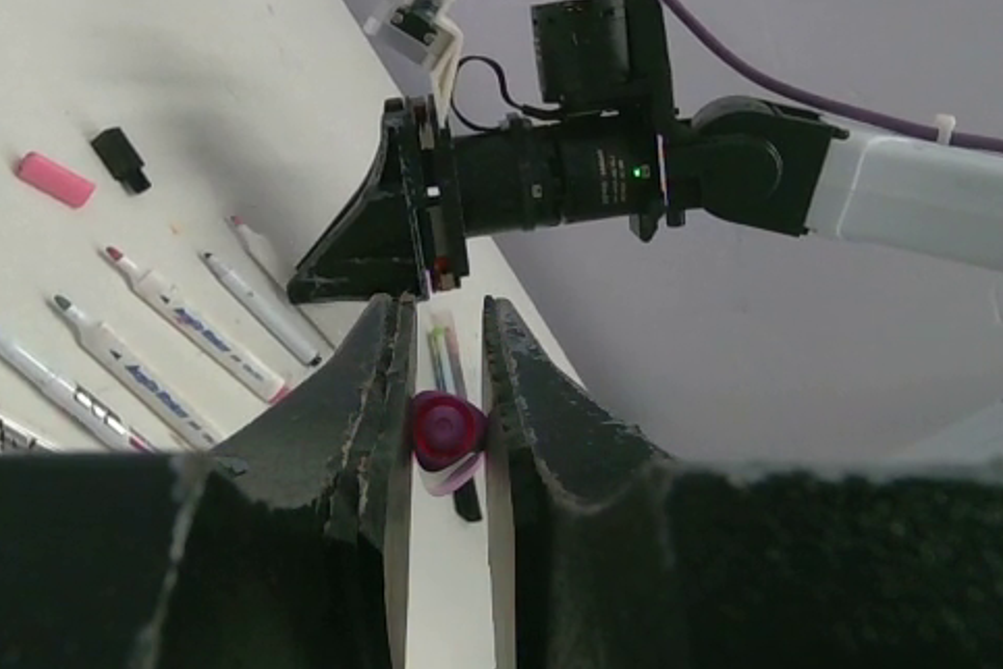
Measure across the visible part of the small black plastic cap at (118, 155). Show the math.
Actual span ≈ 3.5 cm
Edges: (102, 131), (143, 192)
Apparent span = √((143 - 102)² + (192 - 131)²) = 73 px
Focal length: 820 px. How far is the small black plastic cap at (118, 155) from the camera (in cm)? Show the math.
Distance from the camera = focal length × actual span / apparent span = 820 × 3.5 / 73 = 39.3 cm
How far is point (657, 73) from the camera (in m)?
0.409
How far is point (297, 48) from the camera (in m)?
0.661
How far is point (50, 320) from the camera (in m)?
0.322
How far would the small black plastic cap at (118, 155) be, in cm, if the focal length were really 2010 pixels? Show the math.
Distance from the camera = focal length × actual span / apparent span = 2010 × 3.5 / 73 = 96.4 cm
